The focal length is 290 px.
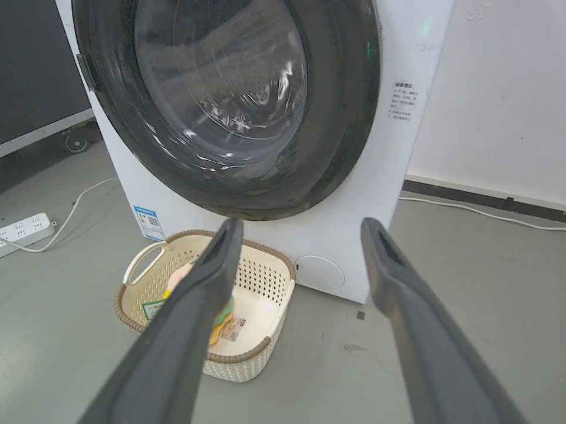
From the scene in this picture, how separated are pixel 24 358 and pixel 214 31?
28.48 inches

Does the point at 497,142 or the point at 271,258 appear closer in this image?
the point at 271,258

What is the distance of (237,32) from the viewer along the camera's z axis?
0.427m

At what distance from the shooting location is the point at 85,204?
3.251 ft

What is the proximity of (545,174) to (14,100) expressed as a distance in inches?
67.64

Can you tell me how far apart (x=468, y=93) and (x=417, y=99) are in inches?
22.90

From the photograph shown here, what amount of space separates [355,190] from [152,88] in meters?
0.397

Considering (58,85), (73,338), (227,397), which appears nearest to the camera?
(227,397)

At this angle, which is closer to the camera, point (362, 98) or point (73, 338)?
point (362, 98)

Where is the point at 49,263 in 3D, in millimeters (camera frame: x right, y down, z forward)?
(-624, 138, 785)

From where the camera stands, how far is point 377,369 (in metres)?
0.559

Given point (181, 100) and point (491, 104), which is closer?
point (181, 100)

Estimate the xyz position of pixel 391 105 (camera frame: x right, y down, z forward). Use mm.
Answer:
(140, -139, 369)

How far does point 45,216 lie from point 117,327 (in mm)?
510

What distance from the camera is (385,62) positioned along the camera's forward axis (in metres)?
0.343

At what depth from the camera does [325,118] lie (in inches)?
14.81

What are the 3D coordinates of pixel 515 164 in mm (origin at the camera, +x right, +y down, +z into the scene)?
(701, -145, 833)

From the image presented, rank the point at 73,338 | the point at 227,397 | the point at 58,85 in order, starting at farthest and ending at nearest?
the point at 58,85, the point at 73,338, the point at 227,397

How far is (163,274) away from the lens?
2.050 feet

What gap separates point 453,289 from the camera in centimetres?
69.9

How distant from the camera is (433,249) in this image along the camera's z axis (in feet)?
2.641

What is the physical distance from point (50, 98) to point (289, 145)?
1.122 metres

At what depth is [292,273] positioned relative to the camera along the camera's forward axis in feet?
1.821
